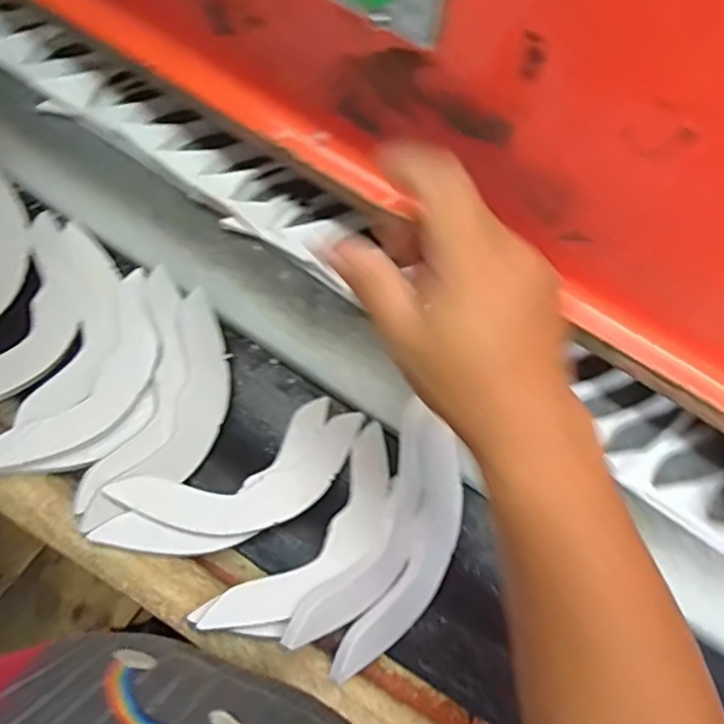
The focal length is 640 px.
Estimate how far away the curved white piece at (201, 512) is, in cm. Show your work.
Endpoints: (86, 535), (364, 420)
True size ~ 22.1 cm
Apparent size = sqrt((364 - 86)**2 + (535 - 420)**2) = 301 px
Distance = focal length * true size / apparent size = 640 * 22.1 / 301 = 47.0 cm
